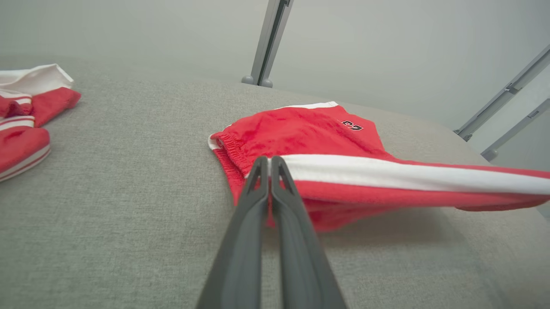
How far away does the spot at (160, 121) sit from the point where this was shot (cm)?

26.5 cm.

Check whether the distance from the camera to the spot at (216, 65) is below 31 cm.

No

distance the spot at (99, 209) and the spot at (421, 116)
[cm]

Close to 113.8 cm.

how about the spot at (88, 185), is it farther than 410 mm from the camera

No

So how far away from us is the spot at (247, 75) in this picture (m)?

I'd say 0.710 m.

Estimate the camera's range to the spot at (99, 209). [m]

0.175 m.

